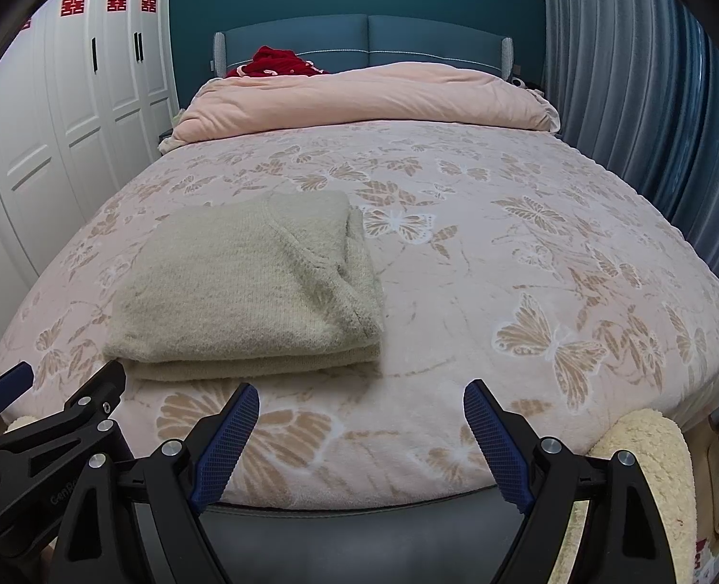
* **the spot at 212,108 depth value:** 86.6 centimeters
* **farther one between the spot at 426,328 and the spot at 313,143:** The spot at 313,143
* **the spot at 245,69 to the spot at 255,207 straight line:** 131.7 centimeters
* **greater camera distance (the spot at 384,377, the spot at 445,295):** The spot at 445,295
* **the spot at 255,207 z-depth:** 29.6 centimeters
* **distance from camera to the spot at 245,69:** 104.6 centimeters
